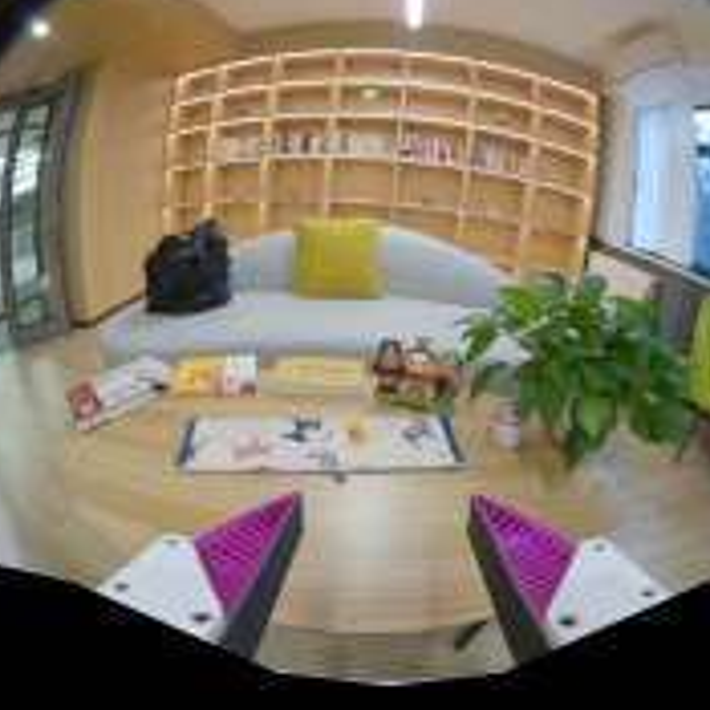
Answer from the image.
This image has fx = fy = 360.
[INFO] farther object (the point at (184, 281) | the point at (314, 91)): The point at (314, 91).
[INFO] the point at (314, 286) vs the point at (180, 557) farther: The point at (314, 286).
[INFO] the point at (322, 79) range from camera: 2.32 m.
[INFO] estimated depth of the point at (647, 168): 1.86 m.
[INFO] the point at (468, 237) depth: 2.91 m.
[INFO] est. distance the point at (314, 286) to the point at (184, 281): 0.58 m.
